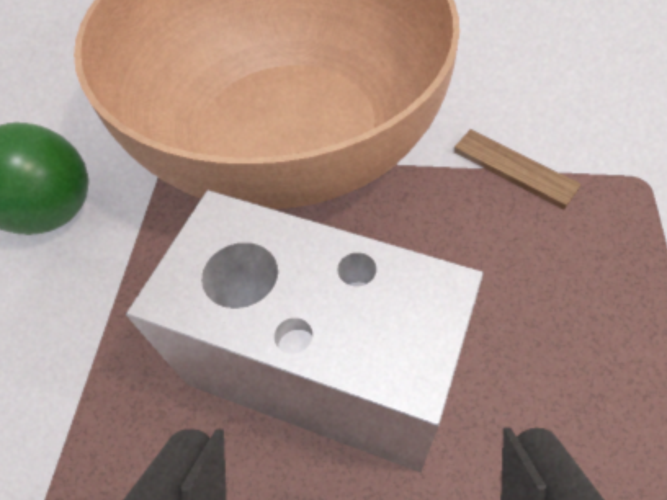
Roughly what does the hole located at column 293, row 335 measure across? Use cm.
1.3
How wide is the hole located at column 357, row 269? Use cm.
1.4
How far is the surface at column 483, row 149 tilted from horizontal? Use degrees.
1
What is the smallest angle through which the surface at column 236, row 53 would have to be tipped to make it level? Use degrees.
38
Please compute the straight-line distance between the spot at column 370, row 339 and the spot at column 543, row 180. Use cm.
17.2
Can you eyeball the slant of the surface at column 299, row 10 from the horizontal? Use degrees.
53
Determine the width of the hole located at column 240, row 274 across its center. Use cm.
2.7
